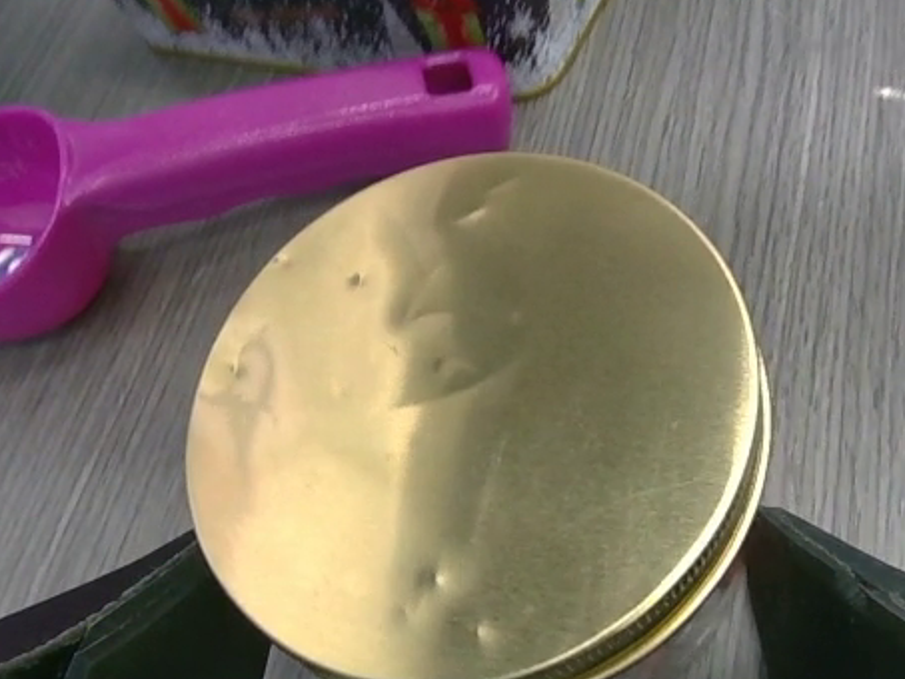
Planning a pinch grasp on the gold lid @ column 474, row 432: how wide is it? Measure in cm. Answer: roughly 7.6 cm
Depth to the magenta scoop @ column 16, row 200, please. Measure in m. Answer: Roughly 0.217 m from the viewpoint.
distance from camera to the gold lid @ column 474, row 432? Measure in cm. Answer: The camera is 10.0 cm from the gold lid @ column 474, row 432.
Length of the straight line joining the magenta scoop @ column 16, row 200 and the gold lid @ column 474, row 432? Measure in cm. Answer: Somewhere around 19.1 cm.
